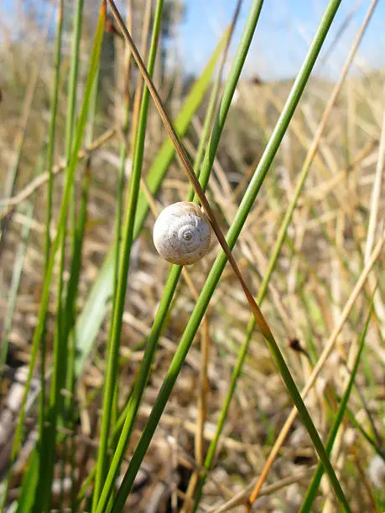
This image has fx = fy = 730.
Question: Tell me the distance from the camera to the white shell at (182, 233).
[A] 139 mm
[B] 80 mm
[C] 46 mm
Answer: A

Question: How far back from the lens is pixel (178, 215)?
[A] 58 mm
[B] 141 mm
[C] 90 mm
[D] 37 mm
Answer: B

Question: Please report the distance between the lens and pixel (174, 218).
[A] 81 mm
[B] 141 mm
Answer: B

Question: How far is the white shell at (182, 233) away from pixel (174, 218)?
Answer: 4 mm

